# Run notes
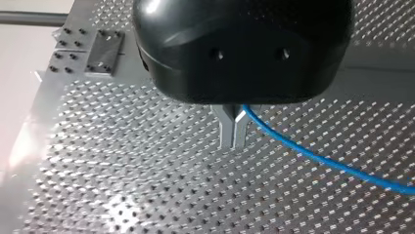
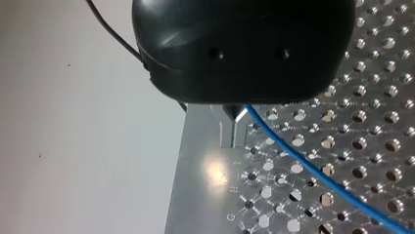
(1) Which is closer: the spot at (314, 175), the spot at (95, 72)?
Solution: spot at (314, 175)
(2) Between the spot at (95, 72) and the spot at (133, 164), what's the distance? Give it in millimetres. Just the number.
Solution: 455
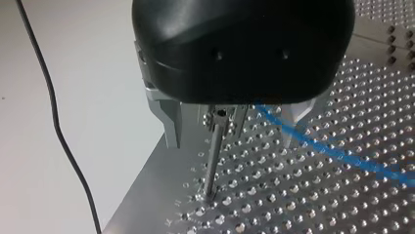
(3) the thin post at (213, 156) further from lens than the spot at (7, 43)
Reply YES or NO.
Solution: NO.
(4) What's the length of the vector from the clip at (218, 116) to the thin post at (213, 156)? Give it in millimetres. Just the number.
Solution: 47
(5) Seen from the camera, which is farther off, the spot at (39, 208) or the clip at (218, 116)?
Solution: spot at (39, 208)
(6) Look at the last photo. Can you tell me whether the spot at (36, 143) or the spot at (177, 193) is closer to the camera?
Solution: spot at (177, 193)
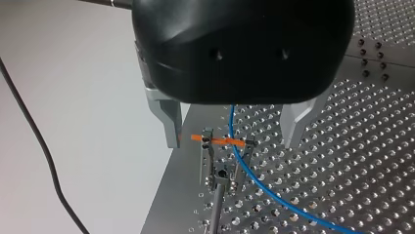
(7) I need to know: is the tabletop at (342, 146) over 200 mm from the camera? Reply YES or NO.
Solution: YES.
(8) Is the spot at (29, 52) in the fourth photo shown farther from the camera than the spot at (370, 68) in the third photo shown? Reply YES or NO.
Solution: YES.
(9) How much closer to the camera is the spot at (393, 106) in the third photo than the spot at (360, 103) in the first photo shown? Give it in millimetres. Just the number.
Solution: 84
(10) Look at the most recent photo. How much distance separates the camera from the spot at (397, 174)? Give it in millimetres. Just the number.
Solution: 364
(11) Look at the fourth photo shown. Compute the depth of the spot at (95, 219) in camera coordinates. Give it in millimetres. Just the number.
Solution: 325
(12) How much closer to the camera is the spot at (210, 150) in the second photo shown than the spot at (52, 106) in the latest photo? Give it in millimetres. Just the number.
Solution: 202
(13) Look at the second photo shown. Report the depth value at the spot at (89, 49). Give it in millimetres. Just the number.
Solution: 1262
